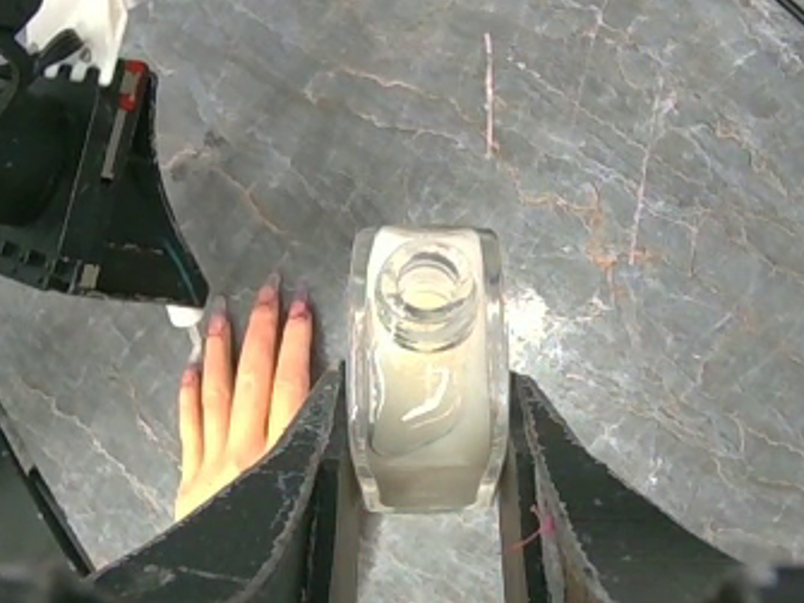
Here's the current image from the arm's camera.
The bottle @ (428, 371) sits 124 mm from the camera.
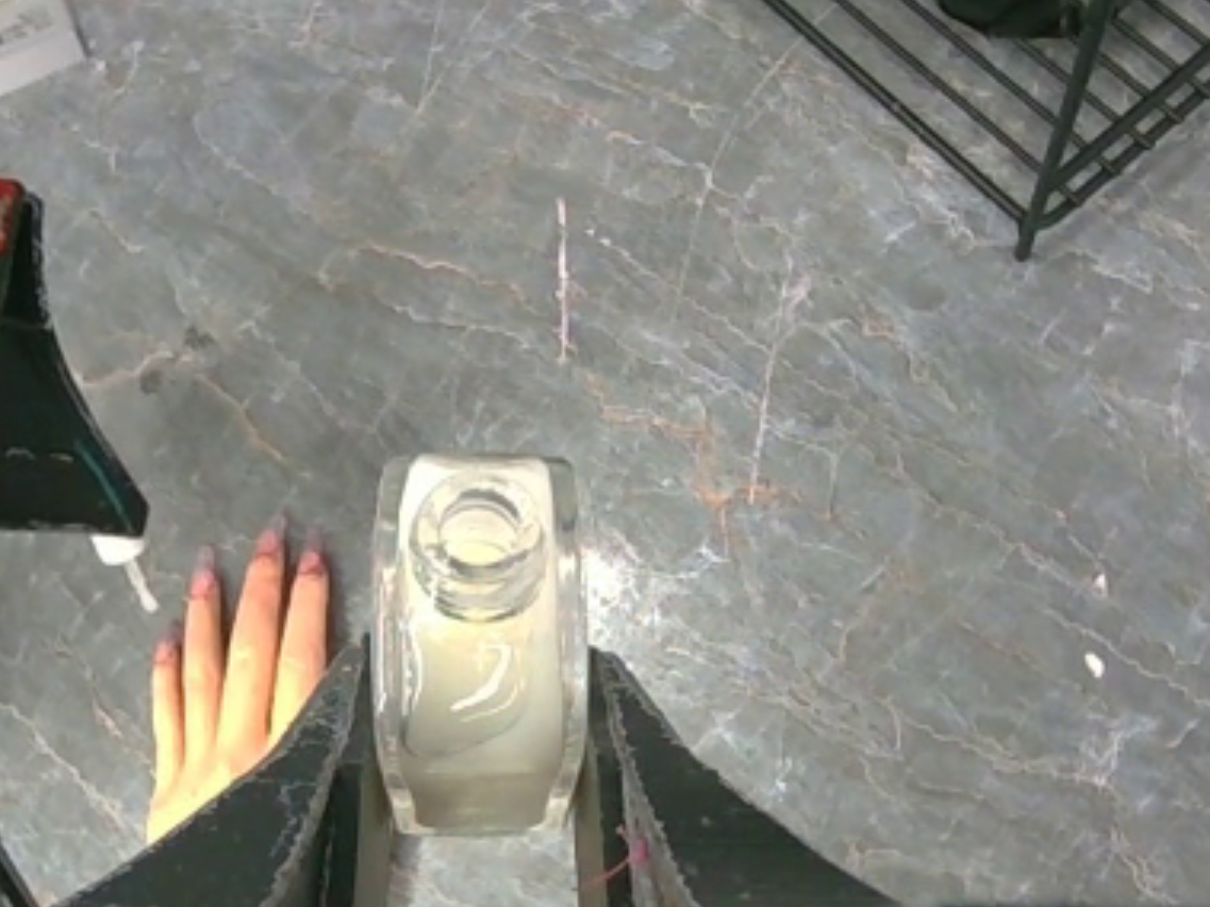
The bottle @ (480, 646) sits 124 mm from the camera.
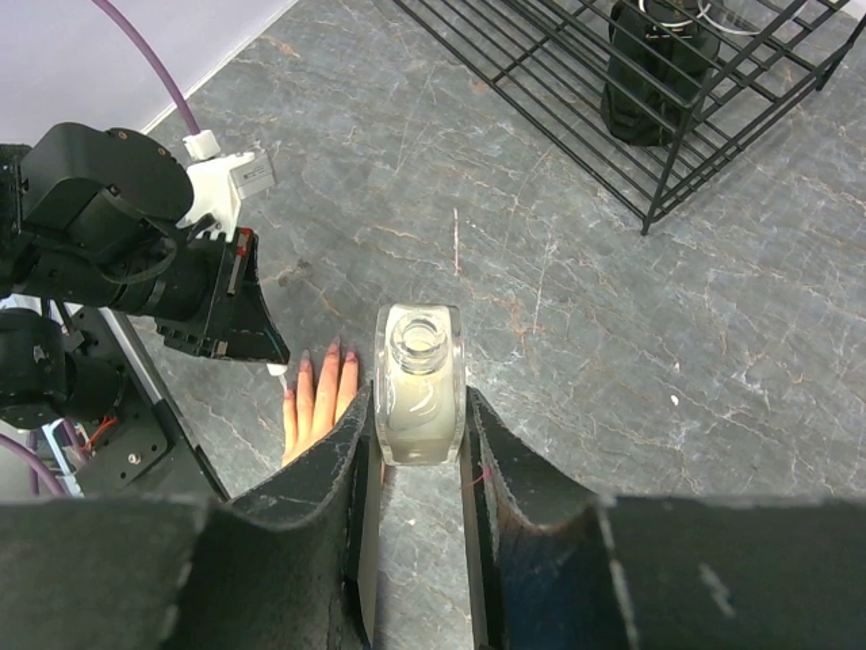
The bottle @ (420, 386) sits 124 mm from the camera.
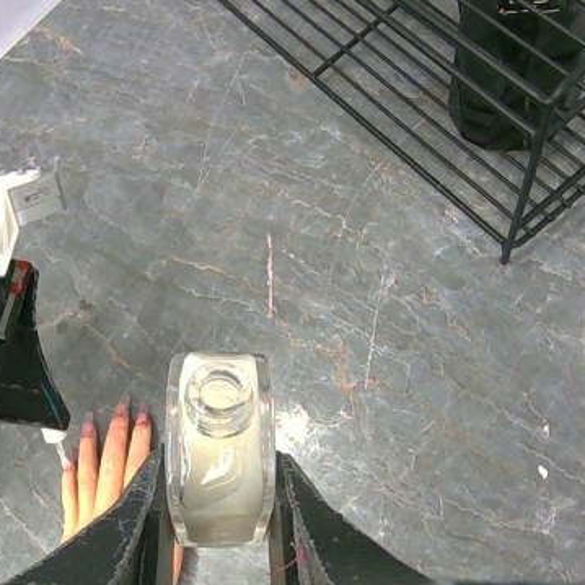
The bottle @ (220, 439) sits 124 mm from the camera.
